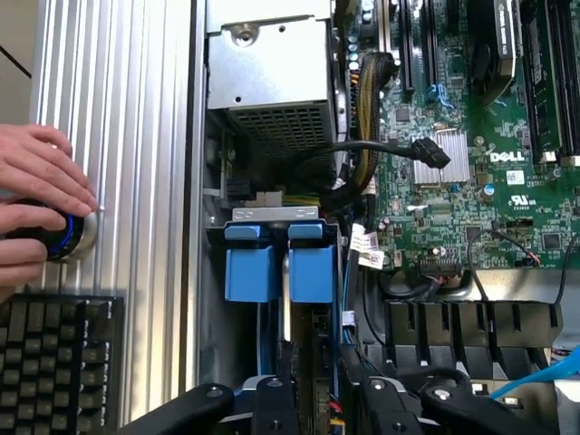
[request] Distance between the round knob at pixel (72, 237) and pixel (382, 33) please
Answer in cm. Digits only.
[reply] 35.1
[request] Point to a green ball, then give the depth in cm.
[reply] can't see any green ball
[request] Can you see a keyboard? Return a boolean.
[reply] true
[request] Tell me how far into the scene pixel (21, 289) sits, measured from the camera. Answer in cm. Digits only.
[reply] 37.5
